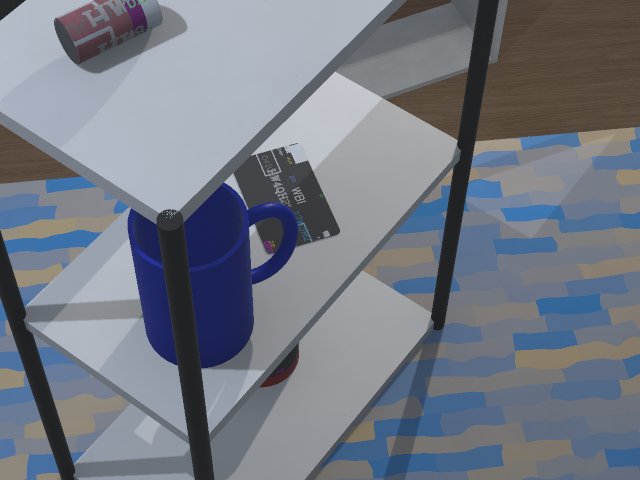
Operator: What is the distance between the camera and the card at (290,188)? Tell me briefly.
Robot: The estimated depth of the card at (290,188) from the camera is 0.944 m.
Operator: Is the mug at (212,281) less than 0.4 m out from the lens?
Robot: no
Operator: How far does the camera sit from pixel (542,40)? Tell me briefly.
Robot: In camera coordinates, pixel (542,40) has a depth of 2.544 m.
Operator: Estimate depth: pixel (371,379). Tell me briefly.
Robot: The distance from the camera to pixel (371,379) is 1.126 m.
